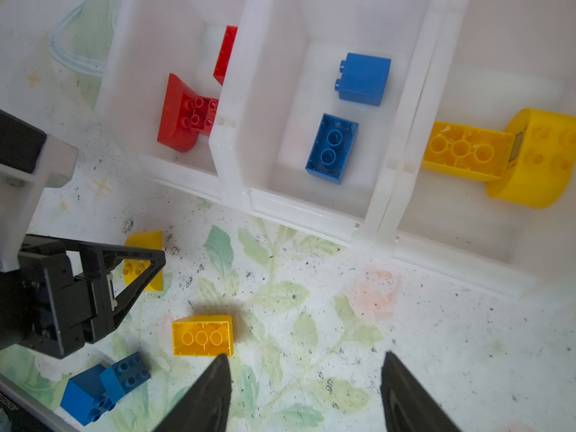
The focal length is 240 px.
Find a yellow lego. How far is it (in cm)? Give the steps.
Pixel: (202, 335)
Endpoints: (202, 316), (202, 356)
Size in the image = 356 - 316 = 40 px
Actual size ≈ 3.7 cm
Depth = focal length × actual size / size in the image = 240 × 3.7 / 40 = 22.2 cm
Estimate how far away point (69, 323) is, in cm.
16.5
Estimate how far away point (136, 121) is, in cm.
22.3
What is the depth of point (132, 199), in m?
0.284
